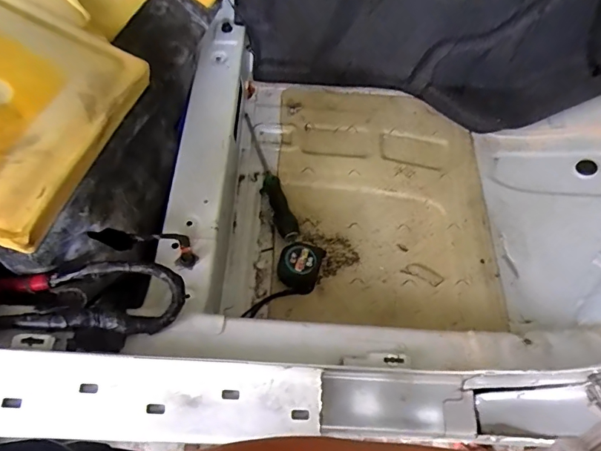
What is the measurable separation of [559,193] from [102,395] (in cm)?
75.5

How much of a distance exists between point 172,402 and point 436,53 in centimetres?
71.0

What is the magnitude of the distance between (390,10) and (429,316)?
54.0 centimetres

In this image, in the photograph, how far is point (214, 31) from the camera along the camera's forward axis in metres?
0.806

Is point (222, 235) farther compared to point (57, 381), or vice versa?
point (222, 235)

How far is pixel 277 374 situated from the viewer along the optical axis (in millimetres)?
499

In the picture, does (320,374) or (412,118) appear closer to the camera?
(320,374)

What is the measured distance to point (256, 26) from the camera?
0.791 meters

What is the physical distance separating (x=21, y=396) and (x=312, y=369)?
1.025 feet

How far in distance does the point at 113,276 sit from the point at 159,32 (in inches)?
14.53

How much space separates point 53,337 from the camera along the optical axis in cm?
49.0

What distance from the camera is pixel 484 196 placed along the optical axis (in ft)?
2.506

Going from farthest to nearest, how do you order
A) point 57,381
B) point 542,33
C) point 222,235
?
point 542,33 > point 222,235 > point 57,381

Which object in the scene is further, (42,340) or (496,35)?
(496,35)

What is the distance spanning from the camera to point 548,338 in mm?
563

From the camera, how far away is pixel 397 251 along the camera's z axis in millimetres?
719

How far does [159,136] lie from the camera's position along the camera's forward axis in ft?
2.170

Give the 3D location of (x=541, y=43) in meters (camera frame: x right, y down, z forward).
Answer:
(0.417, -0.316, 0.759)

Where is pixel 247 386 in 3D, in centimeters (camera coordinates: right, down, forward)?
(-5.9, 17.8, 49.3)

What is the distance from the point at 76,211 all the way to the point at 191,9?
14.68 inches

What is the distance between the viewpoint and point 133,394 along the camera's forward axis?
48.7 cm

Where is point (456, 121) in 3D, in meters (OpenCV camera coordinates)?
(0.294, -0.197, 0.827)

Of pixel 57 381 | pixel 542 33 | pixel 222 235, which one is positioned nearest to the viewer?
pixel 57 381
